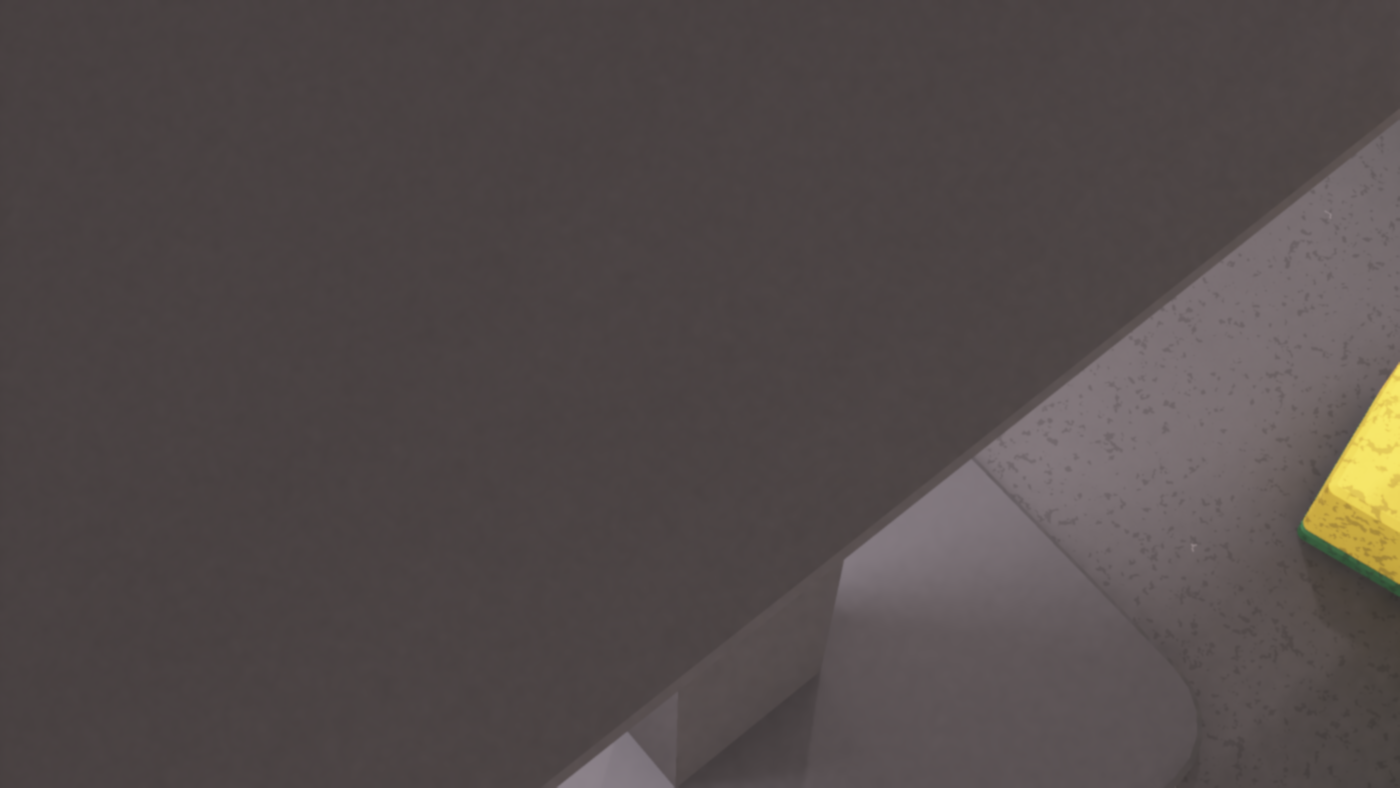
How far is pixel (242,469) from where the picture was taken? 25.8 centimetres.
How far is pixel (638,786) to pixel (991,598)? 11.9 centimetres.
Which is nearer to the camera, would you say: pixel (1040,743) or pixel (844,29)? Pixel (844,29).
